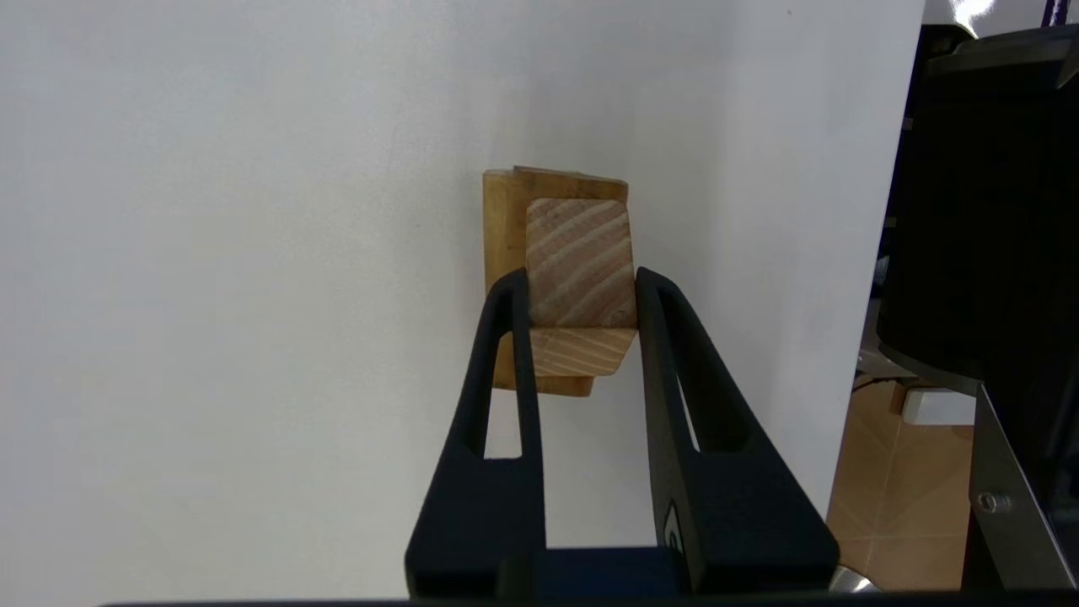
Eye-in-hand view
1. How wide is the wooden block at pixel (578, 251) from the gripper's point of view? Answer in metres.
~0.024 m.
